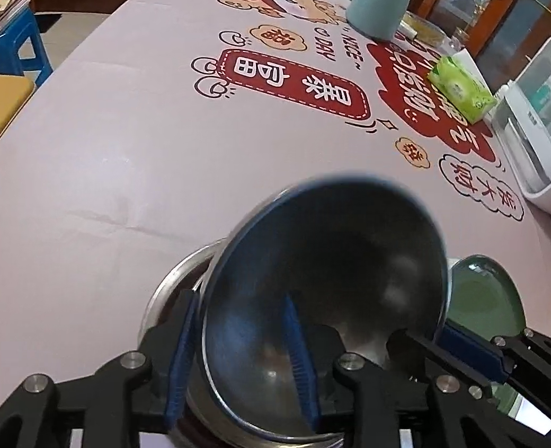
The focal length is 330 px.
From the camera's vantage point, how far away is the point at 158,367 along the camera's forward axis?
0.250 ft

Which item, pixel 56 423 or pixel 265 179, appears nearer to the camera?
pixel 56 423

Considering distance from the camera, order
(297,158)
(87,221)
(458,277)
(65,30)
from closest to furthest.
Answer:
(87,221), (458,277), (297,158), (65,30)

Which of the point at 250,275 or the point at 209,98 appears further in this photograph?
the point at 209,98

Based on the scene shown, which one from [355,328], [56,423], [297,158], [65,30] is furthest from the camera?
[65,30]

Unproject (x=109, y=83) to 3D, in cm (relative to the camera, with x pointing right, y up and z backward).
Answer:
(-18.1, 15.8, -30.5)

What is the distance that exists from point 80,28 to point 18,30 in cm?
92.6

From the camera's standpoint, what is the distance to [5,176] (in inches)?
8.50

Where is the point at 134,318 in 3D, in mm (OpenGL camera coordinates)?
(-96, -67, -205)

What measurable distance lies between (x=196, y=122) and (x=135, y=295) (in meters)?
0.184

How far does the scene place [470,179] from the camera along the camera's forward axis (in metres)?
0.429

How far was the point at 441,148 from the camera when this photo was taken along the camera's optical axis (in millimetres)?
439

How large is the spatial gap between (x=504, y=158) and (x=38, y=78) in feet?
5.194

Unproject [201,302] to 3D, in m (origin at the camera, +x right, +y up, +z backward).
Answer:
(-0.026, -0.028, -0.110)

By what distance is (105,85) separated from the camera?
302mm

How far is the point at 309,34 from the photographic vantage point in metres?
0.495

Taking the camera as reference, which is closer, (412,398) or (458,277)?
(412,398)

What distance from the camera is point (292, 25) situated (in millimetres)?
495

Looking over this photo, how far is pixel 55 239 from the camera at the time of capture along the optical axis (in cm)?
21.0

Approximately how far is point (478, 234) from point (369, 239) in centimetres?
32.4

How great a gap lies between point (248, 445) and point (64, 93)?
36.3cm

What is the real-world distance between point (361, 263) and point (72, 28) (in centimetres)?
216.4

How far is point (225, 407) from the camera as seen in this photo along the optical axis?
0.362 ft
